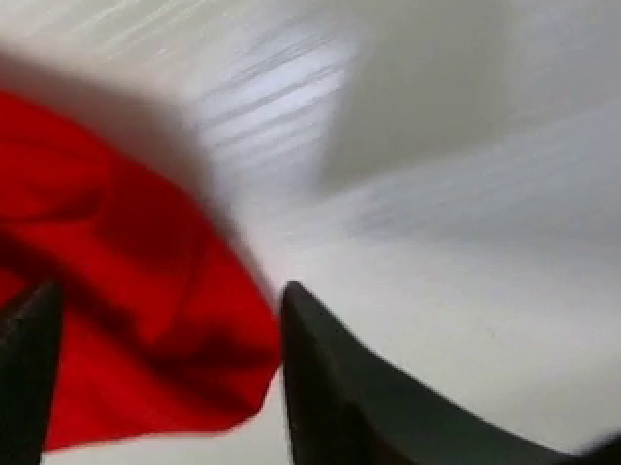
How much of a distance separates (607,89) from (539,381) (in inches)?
2.96

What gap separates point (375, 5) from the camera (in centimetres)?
13.1

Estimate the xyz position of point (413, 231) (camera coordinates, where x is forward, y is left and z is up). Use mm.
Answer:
(162, -20, 0)

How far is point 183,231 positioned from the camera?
16.5 centimetres

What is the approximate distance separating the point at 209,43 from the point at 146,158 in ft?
0.102

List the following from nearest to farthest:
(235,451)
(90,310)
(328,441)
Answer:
1. (328,441)
2. (90,310)
3. (235,451)

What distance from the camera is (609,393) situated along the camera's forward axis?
0.608 ft

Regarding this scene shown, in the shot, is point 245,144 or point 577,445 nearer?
point 245,144

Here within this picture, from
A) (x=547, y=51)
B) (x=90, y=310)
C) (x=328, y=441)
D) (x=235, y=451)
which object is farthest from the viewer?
(x=235, y=451)

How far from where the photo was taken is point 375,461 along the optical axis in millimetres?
74

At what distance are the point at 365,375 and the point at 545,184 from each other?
0.220 ft

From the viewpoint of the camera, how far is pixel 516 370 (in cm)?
18.5

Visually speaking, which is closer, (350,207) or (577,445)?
(350,207)

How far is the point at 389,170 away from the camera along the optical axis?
0.153 m

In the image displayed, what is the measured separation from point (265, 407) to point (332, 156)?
3.29 inches

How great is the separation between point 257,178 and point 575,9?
6.5 cm

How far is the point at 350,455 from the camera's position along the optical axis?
3.31 inches

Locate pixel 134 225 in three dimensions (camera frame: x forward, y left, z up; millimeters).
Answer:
(162, 37, 1)

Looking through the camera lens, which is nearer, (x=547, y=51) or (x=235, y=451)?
(x=547, y=51)

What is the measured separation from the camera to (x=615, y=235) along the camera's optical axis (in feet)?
0.513

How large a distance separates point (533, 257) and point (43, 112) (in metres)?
0.101

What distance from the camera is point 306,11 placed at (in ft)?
0.437

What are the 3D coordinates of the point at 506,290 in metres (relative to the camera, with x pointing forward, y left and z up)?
(0.170, -0.039, -0.012)
